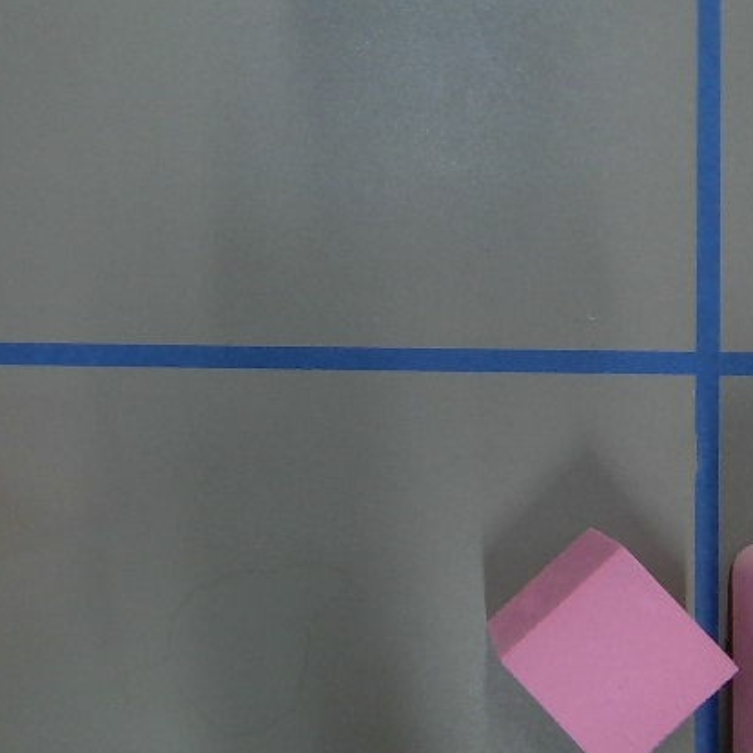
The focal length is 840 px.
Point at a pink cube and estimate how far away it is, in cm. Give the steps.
Position in the image: (608, 650)
Endpoints: (535, 575), (678, 727)
Span in pixels = √((678 - 535)² + (727 - 575)²) = 209 px
Physical span ≈ 7.8 cm
Distance = focal length · physical span / span in pixels = 840 · 7.8 / 209 = 31.3 cm
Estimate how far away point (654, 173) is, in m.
0.36
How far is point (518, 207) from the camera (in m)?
0.37
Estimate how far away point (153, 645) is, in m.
0.37
